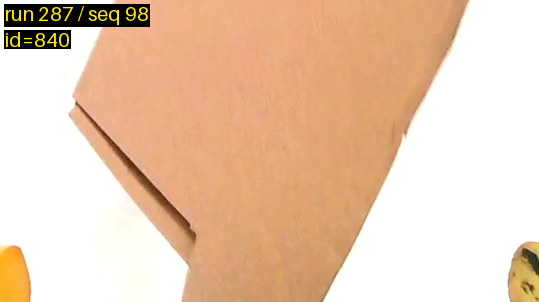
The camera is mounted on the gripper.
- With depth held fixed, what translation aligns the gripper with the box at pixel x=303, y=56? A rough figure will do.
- 0.01 m right, then 0.03 m up.
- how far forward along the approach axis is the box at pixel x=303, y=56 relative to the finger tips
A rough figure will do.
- 0.04 m.
